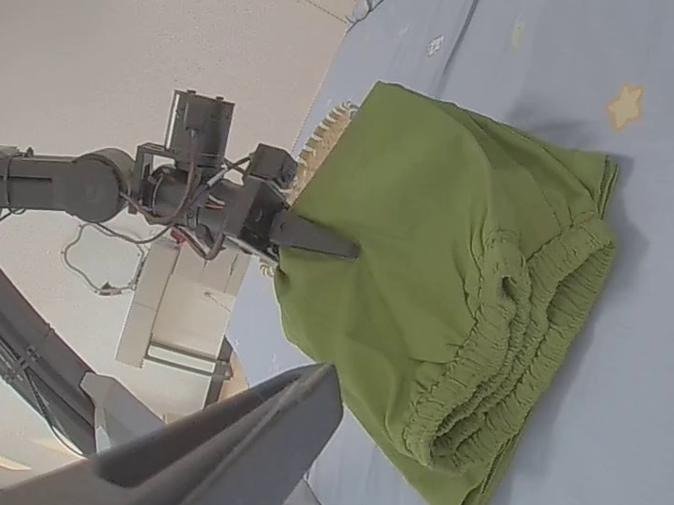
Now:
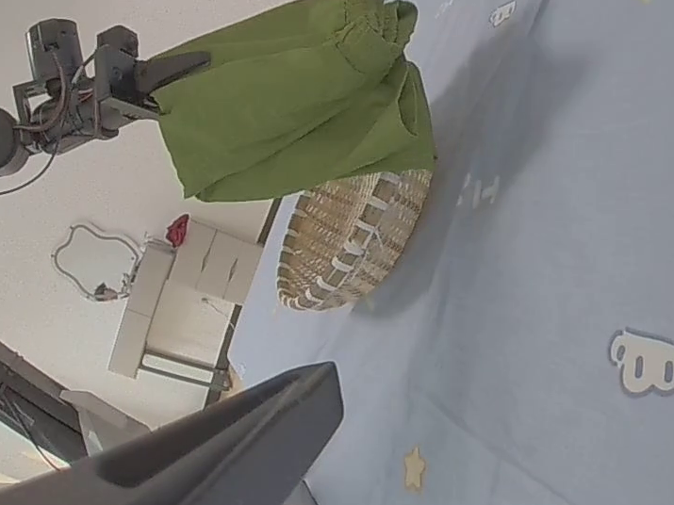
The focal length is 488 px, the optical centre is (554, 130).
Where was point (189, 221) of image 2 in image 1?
hidden
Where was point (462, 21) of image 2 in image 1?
[410, 48]
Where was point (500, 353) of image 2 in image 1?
hidden
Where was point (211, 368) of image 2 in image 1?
[214, 359]
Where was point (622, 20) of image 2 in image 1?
[499, 60]
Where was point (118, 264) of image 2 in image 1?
[124, 261]
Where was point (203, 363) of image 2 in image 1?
[206, 354]
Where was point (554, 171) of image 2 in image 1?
hidden
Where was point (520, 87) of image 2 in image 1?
hidden
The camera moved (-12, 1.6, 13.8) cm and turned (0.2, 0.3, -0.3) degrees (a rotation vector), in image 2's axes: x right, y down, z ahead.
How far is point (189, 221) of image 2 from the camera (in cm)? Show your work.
In image 1: hidden, so can't triangulate
Depth ≈ 264.7 cm
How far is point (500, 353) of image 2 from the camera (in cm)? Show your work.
In image 1: hidden, so can't triangulate
Depth ≈ 33.0 cm
